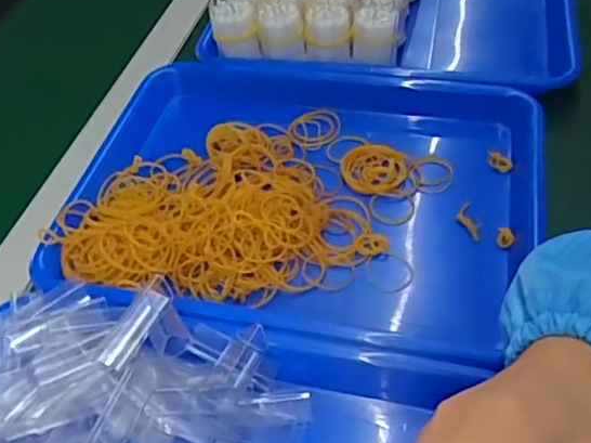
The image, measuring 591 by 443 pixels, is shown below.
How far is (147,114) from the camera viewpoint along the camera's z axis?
22.73 inches

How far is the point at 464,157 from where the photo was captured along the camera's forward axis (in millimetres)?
507

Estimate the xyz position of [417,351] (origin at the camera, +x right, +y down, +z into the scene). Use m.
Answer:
(0.070, 0.074, 0.376)

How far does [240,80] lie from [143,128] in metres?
0.105

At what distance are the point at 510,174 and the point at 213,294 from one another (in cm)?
23.6

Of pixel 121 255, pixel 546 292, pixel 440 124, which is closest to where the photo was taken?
pixel 546 292

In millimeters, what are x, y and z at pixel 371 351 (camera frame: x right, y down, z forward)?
(44, 74, 376)

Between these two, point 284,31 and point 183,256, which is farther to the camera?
point 284,31

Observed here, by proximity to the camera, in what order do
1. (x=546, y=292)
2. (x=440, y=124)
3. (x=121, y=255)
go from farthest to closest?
1. (x=440, y=124)
2. (x=121, y=255)
3. (x=546, y=292)

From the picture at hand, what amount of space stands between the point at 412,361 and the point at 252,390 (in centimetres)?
9.2

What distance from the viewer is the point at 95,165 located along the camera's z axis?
0.597 m

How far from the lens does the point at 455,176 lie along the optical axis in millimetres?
491

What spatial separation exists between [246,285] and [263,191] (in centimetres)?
7.3

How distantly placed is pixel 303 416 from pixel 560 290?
15.8 centimetres

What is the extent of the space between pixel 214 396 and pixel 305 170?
0.196 metres

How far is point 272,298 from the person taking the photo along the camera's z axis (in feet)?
1.391

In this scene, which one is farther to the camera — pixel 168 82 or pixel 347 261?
pixel 168 82

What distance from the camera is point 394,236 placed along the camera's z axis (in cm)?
45.8

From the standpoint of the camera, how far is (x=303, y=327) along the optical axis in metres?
0.389

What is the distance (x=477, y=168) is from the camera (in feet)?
1.631

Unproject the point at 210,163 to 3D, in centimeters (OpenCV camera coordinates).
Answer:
(-6.5, -4.5, 50.2)

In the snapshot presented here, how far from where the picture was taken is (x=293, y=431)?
1.207 ft

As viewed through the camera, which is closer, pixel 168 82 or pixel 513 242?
pixel 513 242
